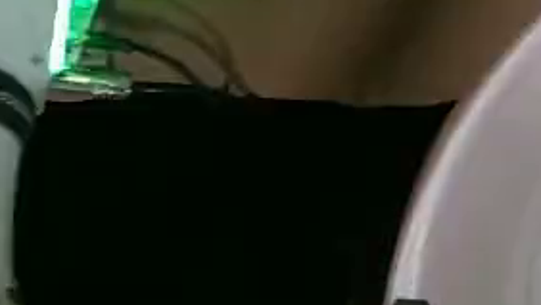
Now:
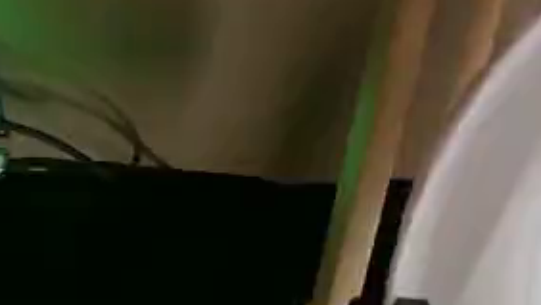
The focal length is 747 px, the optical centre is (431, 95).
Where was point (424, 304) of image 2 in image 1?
on the gripper
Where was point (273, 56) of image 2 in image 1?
out of view
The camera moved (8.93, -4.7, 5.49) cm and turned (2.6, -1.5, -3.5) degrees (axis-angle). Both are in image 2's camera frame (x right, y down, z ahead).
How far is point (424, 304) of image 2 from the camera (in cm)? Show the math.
Match in image 1: it moves with the camera, so can't triangulate
Depth by eye ≈ 14.6 cm
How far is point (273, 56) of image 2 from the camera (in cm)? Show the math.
Match in image 1: out of view, so can't triangulate
Depth by eye ≈ 55.3 cm
